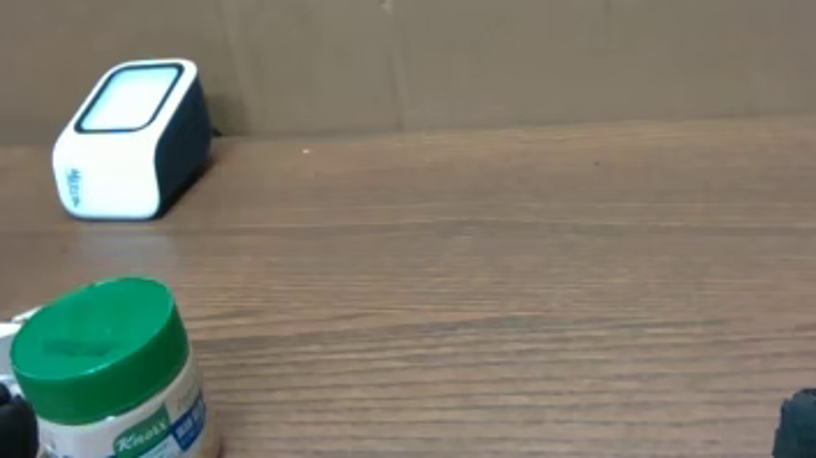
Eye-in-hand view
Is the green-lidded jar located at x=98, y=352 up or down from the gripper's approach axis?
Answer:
down
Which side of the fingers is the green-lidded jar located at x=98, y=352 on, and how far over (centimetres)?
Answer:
left by 12.5
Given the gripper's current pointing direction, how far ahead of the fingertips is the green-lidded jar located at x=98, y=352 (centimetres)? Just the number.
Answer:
15.8
